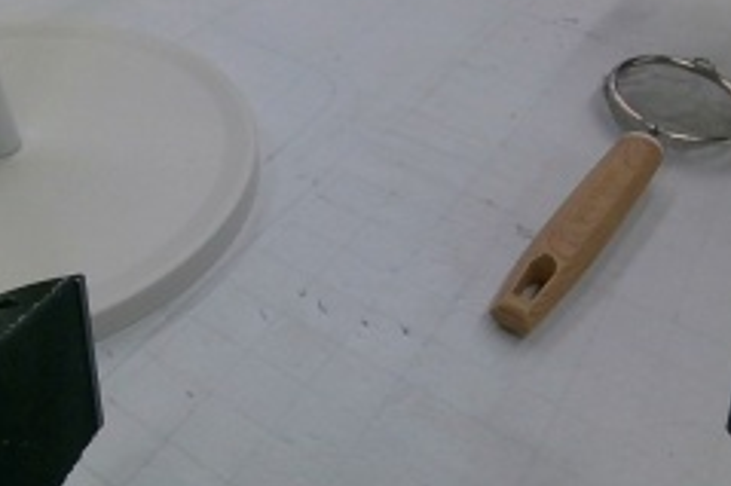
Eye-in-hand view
Determine the physical width of the wooden handle @ column 570, row 239. Answer in cm. Answer: 2.1 centimetres
Quick one: depth of the wooden handle @ column 570, row 239, in cm? Answer: 24.7 centimetres
